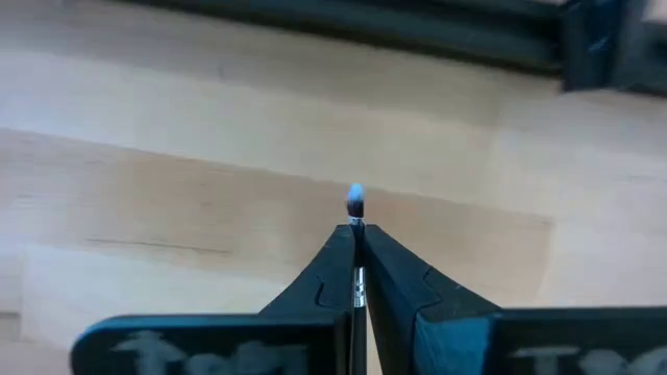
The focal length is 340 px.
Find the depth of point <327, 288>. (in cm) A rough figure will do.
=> 7 cm
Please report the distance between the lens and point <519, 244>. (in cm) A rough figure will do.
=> 14 cm
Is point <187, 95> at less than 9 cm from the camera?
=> no
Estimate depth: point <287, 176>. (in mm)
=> 135 mm
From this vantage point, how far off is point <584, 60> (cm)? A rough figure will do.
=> 11 cm
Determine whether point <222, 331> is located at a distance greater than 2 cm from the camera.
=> yes
